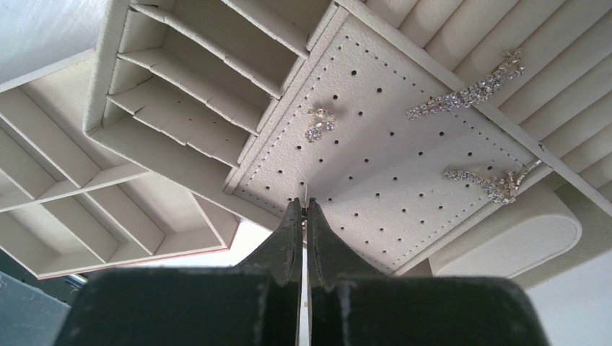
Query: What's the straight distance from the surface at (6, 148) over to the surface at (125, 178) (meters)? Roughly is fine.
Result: roughly 0.10 meters
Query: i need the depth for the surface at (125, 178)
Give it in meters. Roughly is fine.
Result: roughly 0.22 meters
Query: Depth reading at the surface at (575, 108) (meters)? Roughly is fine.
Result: roughly 0.12 meters
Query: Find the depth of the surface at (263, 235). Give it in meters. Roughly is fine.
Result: roughly 0.29 meters
